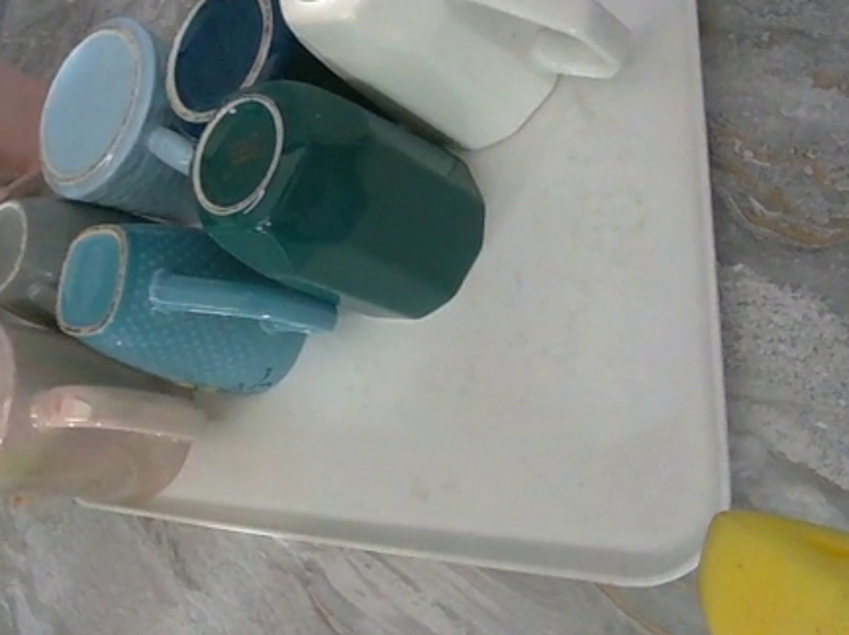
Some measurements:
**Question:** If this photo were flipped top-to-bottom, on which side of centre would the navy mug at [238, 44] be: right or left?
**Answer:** Left

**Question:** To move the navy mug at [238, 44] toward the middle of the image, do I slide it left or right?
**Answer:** Right

